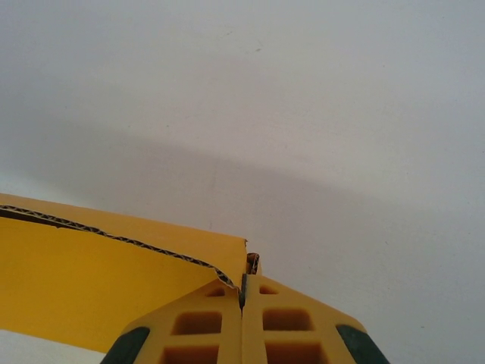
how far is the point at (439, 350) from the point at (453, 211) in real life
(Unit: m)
They're about 0.093 metres apart.
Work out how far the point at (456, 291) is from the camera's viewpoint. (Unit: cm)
Somewhere near 19.0 centimetres.
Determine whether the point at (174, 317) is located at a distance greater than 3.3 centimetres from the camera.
Yes.
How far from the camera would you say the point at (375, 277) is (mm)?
Approximately 196 millimetres.
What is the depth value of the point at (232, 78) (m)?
I'd say 0.275 metres.
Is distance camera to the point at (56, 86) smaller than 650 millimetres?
Yes.
